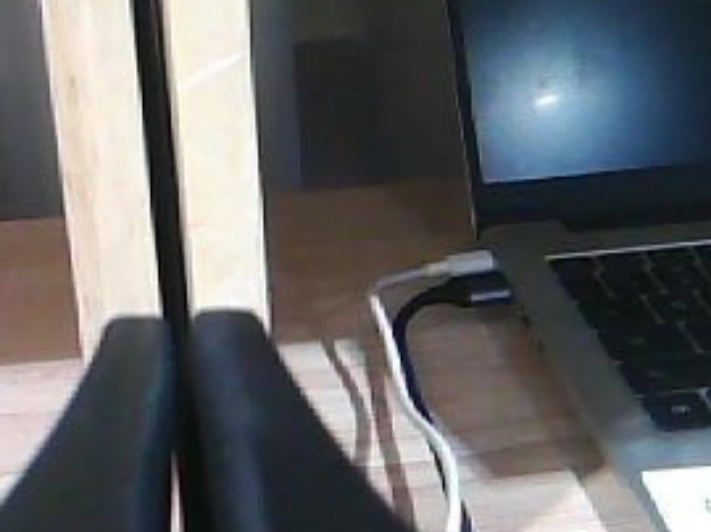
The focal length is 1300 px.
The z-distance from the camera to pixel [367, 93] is 68.0 centimetres.
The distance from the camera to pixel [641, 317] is 47.3 centimetres.
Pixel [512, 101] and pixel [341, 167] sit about 18.1 centimetres from each other.
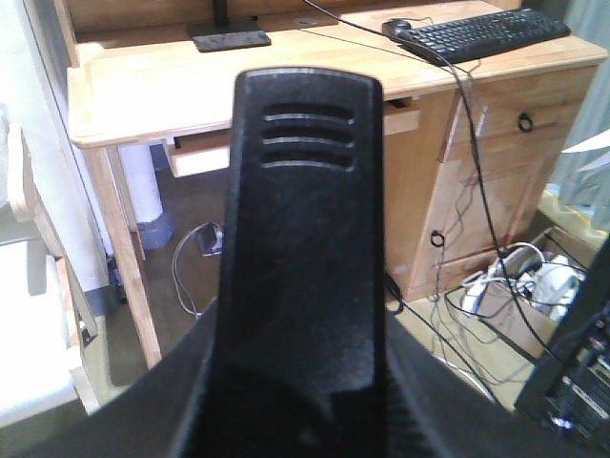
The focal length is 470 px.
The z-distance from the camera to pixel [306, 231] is 9.5 centimetres.
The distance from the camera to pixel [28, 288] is 89.4 centimetres.
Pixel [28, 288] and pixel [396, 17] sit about 107.6 centimetres from each other.
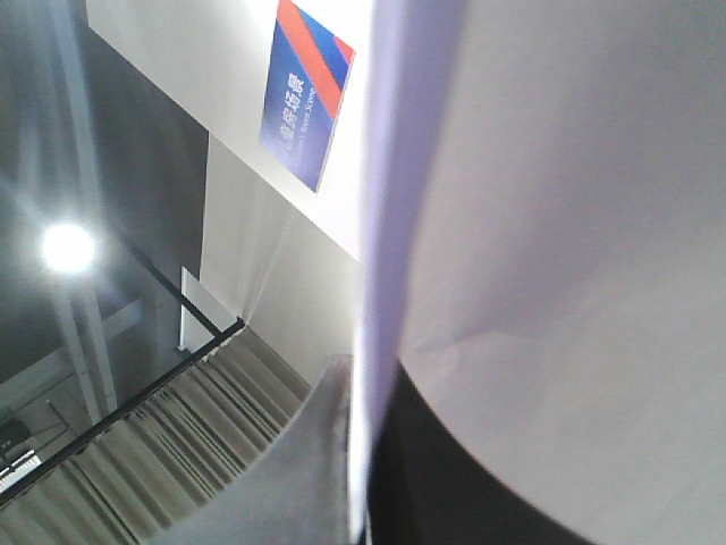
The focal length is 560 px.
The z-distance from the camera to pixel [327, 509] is 6.5 centimetres.
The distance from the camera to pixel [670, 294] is 30.5 centimetres.
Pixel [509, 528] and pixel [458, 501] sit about 0.7 centimetres from each other.
